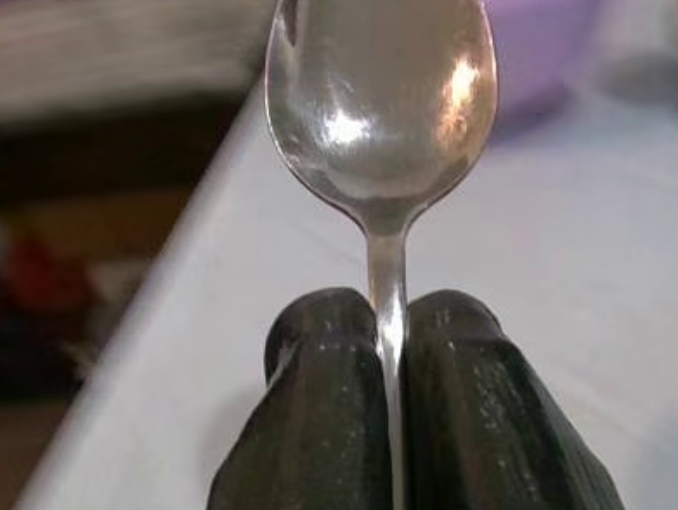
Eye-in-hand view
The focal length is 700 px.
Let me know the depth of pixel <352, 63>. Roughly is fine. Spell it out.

Twelve centimetres.

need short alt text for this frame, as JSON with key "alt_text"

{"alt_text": "Dark gripper fingers holding a shiny metal spoon over a white surface, with a blurry background"}

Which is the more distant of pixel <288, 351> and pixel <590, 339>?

Pixel <590, 339>.

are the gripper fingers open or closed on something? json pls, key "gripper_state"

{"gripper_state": "closed on something"}

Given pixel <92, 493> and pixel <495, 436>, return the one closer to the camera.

Pixel <495, 436>.

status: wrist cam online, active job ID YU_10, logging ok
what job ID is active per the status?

The active job ID is YU_10.

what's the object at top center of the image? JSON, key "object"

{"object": "metal spoon"}

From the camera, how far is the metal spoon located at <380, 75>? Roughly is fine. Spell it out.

Twelve centimetres.

